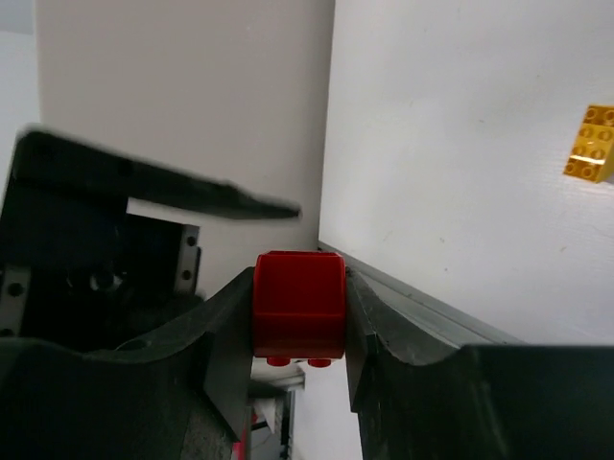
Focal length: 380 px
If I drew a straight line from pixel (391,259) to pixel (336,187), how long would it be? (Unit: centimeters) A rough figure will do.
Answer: 24
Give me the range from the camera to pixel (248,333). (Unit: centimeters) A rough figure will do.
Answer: 12
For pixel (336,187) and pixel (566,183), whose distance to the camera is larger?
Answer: pixel (336,187)
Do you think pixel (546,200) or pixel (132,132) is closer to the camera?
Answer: pixel (546,200)
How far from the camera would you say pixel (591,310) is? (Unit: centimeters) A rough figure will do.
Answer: 34
